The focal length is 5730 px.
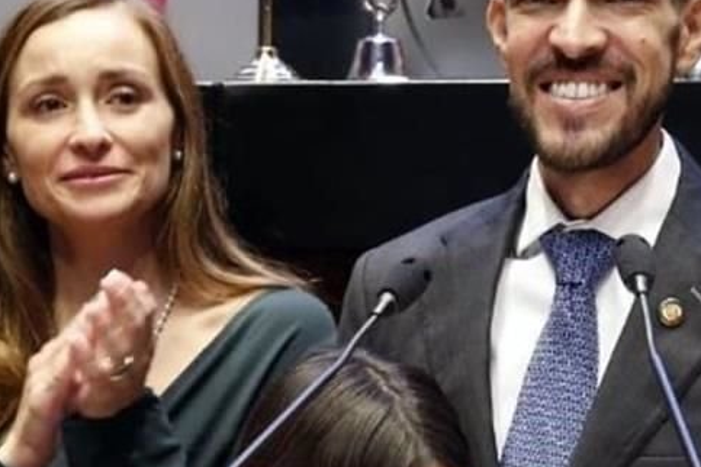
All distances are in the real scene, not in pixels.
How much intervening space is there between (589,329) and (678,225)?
148 millimetres

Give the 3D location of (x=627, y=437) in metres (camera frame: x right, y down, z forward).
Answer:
(0.24, 0.18, 5.03)

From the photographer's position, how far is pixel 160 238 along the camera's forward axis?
624cm

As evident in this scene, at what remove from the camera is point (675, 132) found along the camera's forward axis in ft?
21.1

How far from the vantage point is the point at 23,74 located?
6.19 metres

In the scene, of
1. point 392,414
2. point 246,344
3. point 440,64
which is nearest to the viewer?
point 392,414

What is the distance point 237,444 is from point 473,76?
1.94 m

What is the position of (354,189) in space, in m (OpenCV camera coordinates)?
(0.01, -0.05, 6.70)

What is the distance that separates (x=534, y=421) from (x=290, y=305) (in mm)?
992

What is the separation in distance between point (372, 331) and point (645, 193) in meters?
0.29

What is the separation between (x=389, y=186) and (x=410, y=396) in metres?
1.66

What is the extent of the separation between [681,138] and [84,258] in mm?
693

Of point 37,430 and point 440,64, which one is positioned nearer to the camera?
point 37,430

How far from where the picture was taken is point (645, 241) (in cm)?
480

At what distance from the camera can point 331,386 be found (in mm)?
5004

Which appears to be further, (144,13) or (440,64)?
(440,64)

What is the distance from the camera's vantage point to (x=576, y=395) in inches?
200

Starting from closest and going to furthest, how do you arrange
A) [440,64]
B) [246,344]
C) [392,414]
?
1. [392,414]
2. [246,344]
3. [440,64]

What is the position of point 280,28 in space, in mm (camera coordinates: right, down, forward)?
(-121, -356, 9935)

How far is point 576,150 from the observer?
16.9 ft

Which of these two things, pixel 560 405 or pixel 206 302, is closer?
pixel 560 405

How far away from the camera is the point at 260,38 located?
7.50 metres

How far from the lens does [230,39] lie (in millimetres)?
8302
